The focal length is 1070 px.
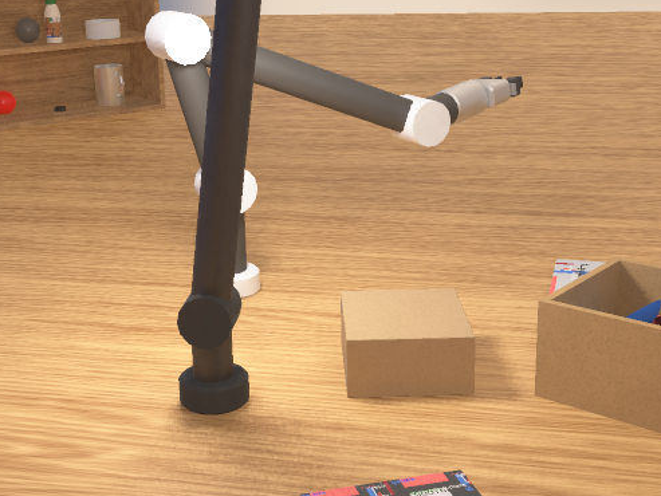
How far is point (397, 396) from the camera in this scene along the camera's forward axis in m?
1.289

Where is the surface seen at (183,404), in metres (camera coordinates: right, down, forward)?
(-0.174, 0.184, 1.263)

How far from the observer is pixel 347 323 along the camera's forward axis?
51.74 inches

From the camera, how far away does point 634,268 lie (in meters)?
1.375

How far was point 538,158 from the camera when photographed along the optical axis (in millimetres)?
2455

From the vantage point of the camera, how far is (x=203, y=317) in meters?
1.216

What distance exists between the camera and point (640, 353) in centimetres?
118.6

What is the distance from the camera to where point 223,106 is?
1150 mm

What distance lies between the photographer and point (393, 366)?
1.277 m

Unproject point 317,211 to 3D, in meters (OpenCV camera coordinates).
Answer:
(-0.026, -0.071, 2.075)

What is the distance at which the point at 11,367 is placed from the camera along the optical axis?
138.6 cm
